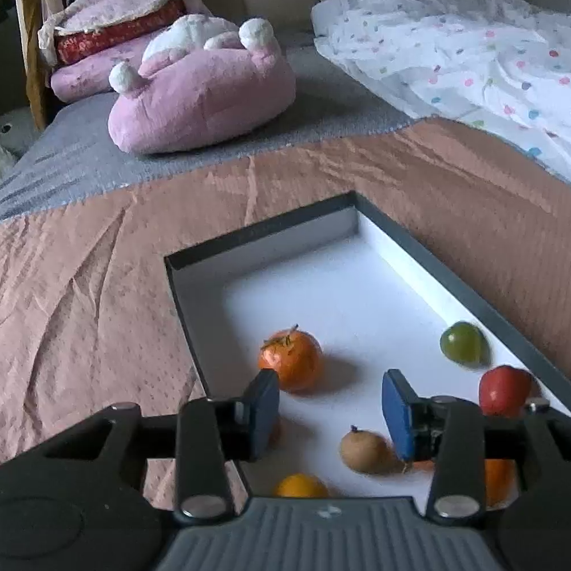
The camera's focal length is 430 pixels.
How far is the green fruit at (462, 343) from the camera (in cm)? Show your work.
Actual size ≈ 2.7 cm
Endpoints: (459, 363), (466, 322)
Size in the image = √((466 − 459)² + (363 − 322)²) = 42 px
Depth = focal length × actual size / size in the image = 430 × 2.7 / 42 = 27.6 cm
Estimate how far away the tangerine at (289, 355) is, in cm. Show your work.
Actual size ≈ 4.0 cm
Endpoints: (270, 336), (316, 382)
Size in the image = √((316 − 270)² + (382 − 336)²) = 65 px
Depth = focal length × actual size / size in the image = 430 × 4.0 / 65 = 26.5 cm
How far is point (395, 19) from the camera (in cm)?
95.8
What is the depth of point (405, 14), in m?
0.971
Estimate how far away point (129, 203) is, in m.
0.465
